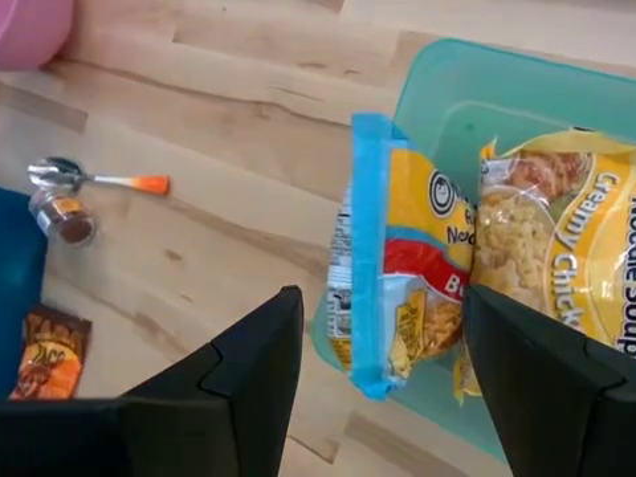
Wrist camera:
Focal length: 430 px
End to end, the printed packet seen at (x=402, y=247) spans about 103 mm.
